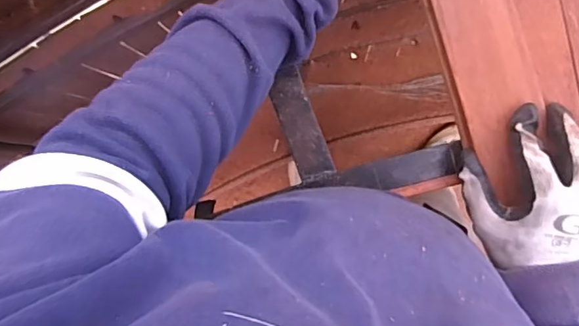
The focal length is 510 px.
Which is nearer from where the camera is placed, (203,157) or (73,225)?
(73,225)

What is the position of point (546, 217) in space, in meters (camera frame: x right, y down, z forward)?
(0.189, 0.039, 0.388)

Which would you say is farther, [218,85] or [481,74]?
[481,74]

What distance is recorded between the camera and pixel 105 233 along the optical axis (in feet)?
0.88

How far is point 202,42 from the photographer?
36.0cm

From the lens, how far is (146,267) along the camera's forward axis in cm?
25.4

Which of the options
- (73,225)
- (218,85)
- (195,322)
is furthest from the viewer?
(218,85)

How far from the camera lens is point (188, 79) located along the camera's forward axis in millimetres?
351

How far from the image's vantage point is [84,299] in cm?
21.4

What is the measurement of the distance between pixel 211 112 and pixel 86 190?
0.11m

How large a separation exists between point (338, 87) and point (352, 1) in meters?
0.32

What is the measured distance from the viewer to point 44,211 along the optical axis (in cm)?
26.6

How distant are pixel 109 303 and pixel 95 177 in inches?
3.71

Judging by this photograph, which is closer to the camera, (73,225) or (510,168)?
(73,225)

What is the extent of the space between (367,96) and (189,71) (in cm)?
93.9

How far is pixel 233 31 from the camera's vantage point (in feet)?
1.19

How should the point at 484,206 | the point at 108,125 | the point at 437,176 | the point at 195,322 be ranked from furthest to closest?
the point at 437,176
the point at 484,206
the point at 108,125
the point at 195,322

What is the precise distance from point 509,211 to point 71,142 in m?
0.34

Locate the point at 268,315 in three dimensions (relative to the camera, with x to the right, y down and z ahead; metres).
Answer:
(-0.010, 0.065, 0.225)

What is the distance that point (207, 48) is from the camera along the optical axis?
359mm

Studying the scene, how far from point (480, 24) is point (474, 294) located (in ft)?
0.76

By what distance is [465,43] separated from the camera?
1.425 ft

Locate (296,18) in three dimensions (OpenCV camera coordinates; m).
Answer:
(0.005, -0.115, 0.395)
